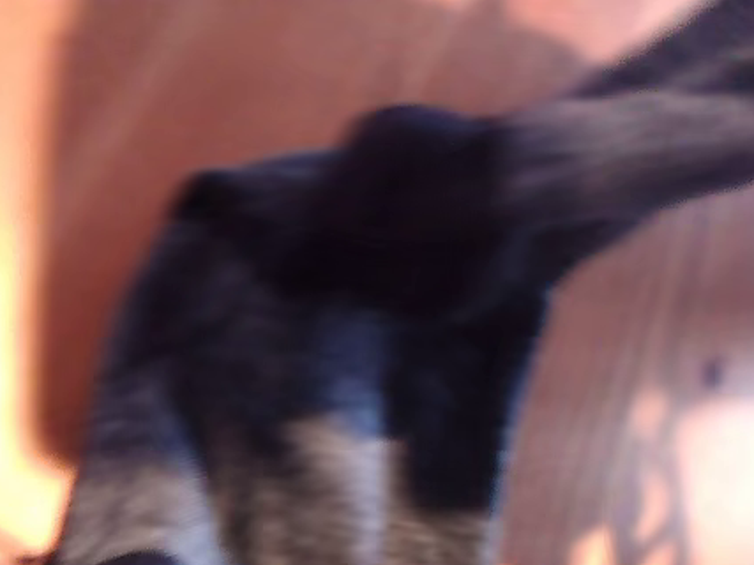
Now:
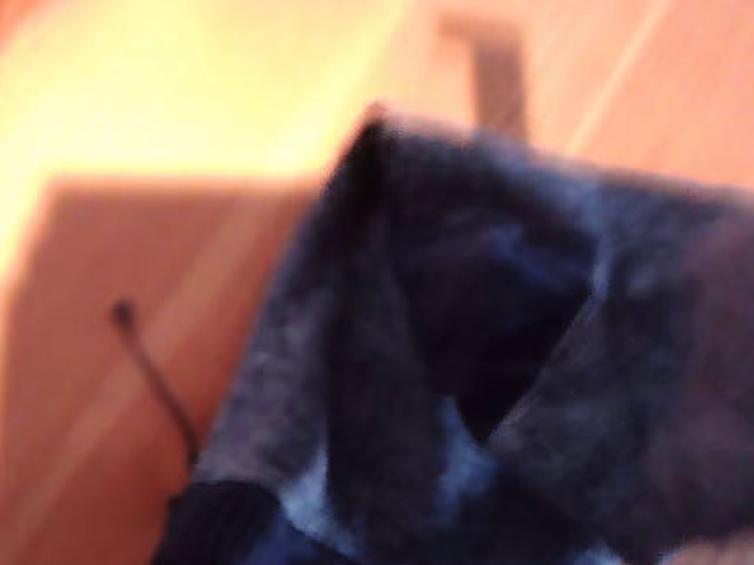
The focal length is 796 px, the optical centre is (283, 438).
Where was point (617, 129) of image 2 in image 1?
hidden
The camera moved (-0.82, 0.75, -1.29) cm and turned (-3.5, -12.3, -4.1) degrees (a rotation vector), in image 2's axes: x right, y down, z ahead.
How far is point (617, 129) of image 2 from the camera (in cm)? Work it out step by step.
Same point in image 1: hidden, so can't triangulate
Depth by eye ≈ 17.0 cm
